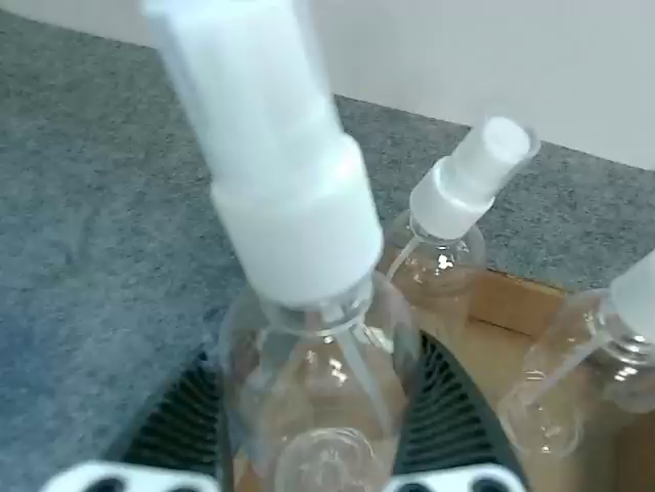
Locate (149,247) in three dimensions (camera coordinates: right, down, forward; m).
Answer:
(-0.118, 0.001, 0.288)

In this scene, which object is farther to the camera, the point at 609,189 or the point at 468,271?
the point at 609,189

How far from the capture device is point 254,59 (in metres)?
0.052

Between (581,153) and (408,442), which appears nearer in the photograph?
(408,442)

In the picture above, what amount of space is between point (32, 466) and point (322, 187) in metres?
0.238

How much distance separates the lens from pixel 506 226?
283 mm

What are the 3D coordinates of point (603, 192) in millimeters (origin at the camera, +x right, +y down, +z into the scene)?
(168, -35, 295)

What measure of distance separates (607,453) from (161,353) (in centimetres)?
22.1

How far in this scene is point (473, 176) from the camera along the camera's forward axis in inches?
5.27

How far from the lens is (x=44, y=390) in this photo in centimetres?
23.8

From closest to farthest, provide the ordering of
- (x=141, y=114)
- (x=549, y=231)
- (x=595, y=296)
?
(x=595, y=296), (x=549, y=231), (x=141, y=114)

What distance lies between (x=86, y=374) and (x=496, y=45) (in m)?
0.304

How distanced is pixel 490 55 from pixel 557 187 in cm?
9.4

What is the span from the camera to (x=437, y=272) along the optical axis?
169 millimetres

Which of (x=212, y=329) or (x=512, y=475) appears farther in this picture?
(x=212, y=329)

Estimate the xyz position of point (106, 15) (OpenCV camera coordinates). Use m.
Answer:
(-0.208, -0.207, 0.414)

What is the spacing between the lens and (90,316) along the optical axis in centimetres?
26.2

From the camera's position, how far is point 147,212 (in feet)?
0.998

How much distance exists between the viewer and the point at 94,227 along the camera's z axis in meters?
0.299

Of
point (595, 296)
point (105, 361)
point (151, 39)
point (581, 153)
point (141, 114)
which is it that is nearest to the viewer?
point (595, 296)

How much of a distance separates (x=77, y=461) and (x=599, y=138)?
0.351 metres

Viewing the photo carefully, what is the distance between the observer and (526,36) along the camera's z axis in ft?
0.916

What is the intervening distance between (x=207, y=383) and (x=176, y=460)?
0.061 feet
